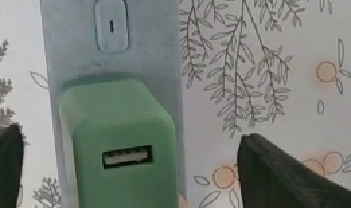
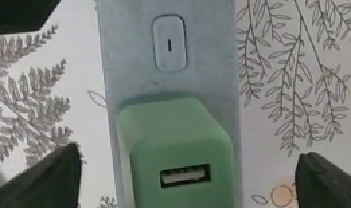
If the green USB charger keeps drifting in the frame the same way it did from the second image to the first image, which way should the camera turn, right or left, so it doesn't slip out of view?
left

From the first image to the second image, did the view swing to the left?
yes

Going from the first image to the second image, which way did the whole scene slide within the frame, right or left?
right

